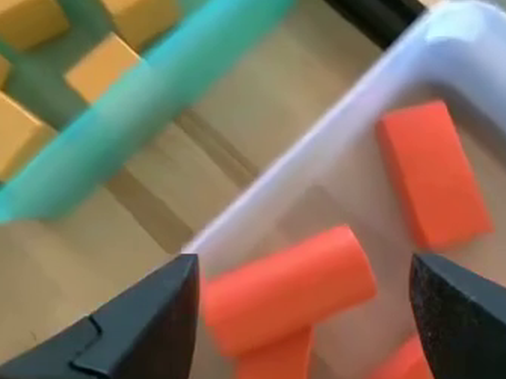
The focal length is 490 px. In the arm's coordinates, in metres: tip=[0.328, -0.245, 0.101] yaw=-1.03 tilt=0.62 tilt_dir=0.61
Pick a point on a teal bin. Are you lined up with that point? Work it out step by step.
Teal bin: at (73, 174)
Where the gripper would land if it went straight down: (300, 288)
Offset right in the image ≈ -0.088 m
Offset up in the image ≈ 0.044 m
Image right, in the arm's axes = (cos(yaw), sin(yaw)) = (cos(-1.03), sin(-1.03)) = (0.515, -0.857)
Image up, in the arm's axes = (-sin(yaw), cos(yaw)) = (0.857, 0.515)
Move = offset right × image right + offset up × image up = -0.088 × (0.515, -0.857) + 0.044 × (0.857, 0.515) = (-0.008, 0.098) m
Goal = tip + move = (0.328, -0.245) + (-0.008, 0.098) = (0.320, -0.147) m
Distance to move = √((-0.008)² + 0.098²) = 0.098 m
Lined up (within 0.02 m)? 0.098 ≥ 0.02, so no
